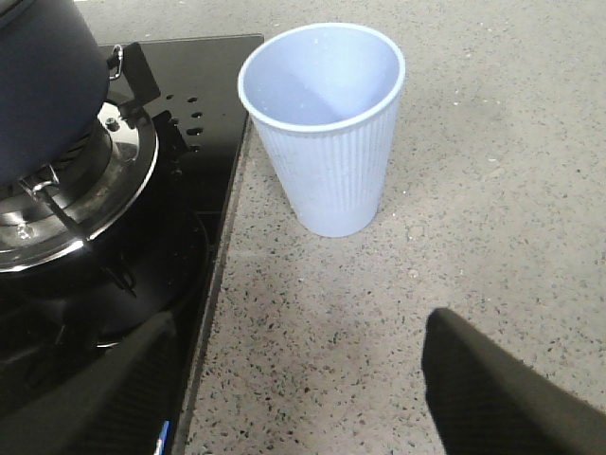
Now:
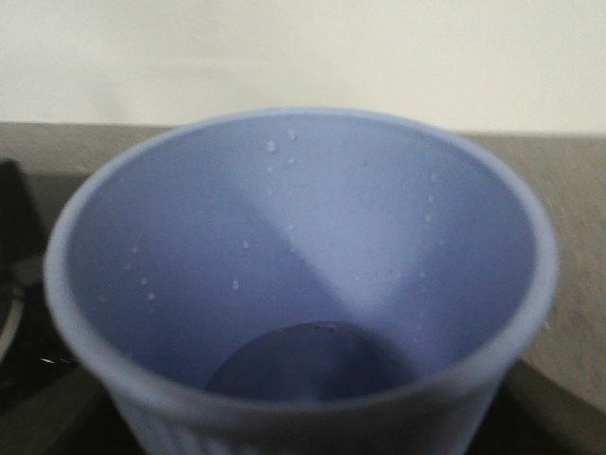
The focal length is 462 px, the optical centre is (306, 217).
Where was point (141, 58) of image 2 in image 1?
out of view
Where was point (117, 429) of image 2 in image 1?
on the gripper
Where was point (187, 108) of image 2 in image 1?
out of view
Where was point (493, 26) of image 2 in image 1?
out of view
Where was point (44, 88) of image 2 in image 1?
out of view
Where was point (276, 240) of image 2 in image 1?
[292, 79]
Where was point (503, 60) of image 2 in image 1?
out of view
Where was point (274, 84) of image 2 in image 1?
out of view
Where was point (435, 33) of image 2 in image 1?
out of view
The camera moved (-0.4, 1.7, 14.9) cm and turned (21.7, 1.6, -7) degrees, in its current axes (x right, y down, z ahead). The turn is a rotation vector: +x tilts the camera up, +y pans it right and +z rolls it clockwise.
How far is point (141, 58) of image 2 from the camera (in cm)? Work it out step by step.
In image 1: out of view, so can't triangulate
Depth ~ 38.9 cm
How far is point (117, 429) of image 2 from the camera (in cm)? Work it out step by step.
In image 1: it moves with the camera, so can't triangulate
Depth ~ 6.7 cm
